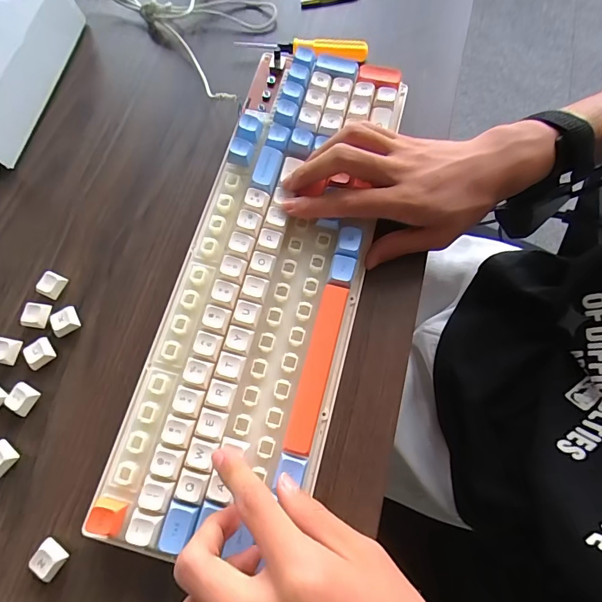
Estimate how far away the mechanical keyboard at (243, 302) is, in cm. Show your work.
Edges: (359, 57), (166, 560)
Actual size ≈ 39.9 cm
Size in the image = √((359 - 166)² + (560 - 57)²) = 539 px
Focal length ≈ 400 px
Distance from the camera = focal length · actual size / size in the image = 400 · 39.9 / 539 = 29.6 cm
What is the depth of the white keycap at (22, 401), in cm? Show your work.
Edges: (30, 385), (11, 412)
Actual size ≈ 2.3 cm
Size in the image = √((30 - 11)² + (412 - 385)²) = 33 px
Distance from the camera = focal length · actual size / size in the image = 400 · 2.3 / 33 = 27.9 cm
